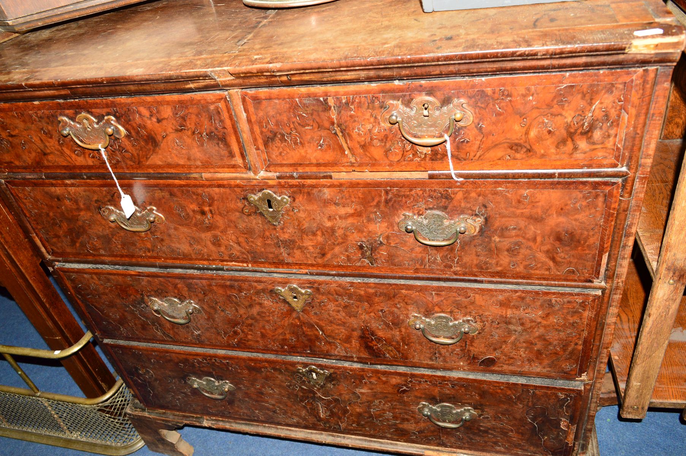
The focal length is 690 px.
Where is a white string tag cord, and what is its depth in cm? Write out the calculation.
Pixel: (124, 196)
Opposite edges: (100, 146), (132, 214)
Size in the image = sqrt((132 - 100)^2 + (214 - 146)^2) = 75 px
Real size: about 11.0 cm
Distance from the camera = focal length * real size / size in the image = 690 * 11.0 / 75 = 101.2 cm
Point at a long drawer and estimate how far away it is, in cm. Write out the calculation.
Pixel: (337, 225)
Opposite edges: (24, 212), (608, 233)
Size in the image = sqrt((608 - 24)^2 + (233 - 212)^2) = 584 px
Real size: about 80.7 cm
Distance from the camera = focal length * real size / size in the image = 690 * 80.7 / 584 = 95.3 cm
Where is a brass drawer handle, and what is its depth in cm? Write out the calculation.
Pixel: (428, 119)
Opposite edges: (387, 121), (473, 119)
Size in the image = sqrt((473 - 387)^2 + (121 - 119)^2) = 86 px
Real size: about 10.4 cm
Distance from the camera = focal length * real size / size in the image = 690 * 10.4 / 86 = 83.4 cm
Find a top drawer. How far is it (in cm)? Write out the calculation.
Pixel: (429, 111)
Opposite edges: (253, 130), (643, 116)
Size in the image = sqrt((643 - 253)^2 + (130 - 116)^2) = 390 px
Real size: about 47.1 cm
Distance from the camera = focal length * real size / size in the image = 690 * 47.1 / 390 = 83.3 cm
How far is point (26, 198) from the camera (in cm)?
106.7
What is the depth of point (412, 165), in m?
0.878
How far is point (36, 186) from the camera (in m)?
1.048
